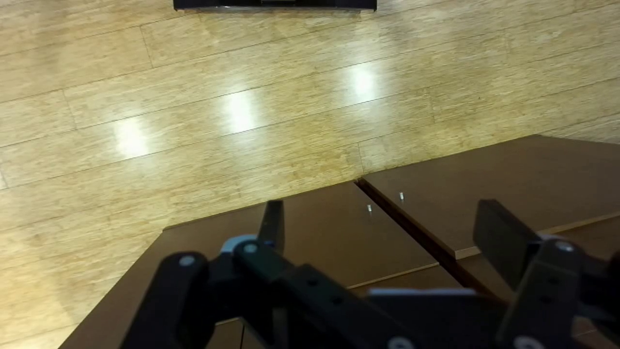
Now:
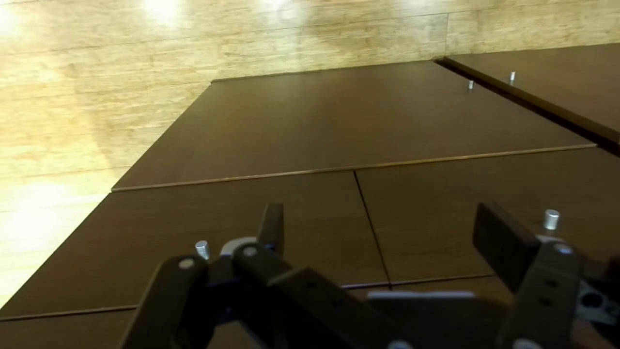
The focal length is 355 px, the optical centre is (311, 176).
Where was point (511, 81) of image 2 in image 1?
[401, 200]
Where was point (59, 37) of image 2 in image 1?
[26, 214]
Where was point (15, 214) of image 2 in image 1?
out of view
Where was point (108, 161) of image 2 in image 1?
[71, 317]
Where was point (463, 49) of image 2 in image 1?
[378, 167]
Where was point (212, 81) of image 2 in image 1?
[164, 229]
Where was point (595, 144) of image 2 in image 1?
[437, 263]
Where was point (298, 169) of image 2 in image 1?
hidden
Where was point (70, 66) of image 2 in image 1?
[36, 236]
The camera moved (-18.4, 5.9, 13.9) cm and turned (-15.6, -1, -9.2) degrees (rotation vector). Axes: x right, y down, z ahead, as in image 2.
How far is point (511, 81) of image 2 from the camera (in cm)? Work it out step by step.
In image 1: (401, 200)
Lens distortion: small
With the camera's turn undone = (401, 200) rotated by (15.6, 1, 9.2) degrees = (412, 118)
Disparity in x = 412 - 511 = -99 px
Pixels from centre = 412 - 311 = 101 px
Depth = (focal length * move right - pixels from centre * move ahead) / disparity = (355 * (-18.4) - 101 * 13.9) / (-99) = (-6532 - 1403.9) / (-99) = -7935.9 / (-99) = 80.2 cm
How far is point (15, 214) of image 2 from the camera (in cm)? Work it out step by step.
In image 1: out of view, so can't triangulate
Depth by eye ~ 135.4 cm
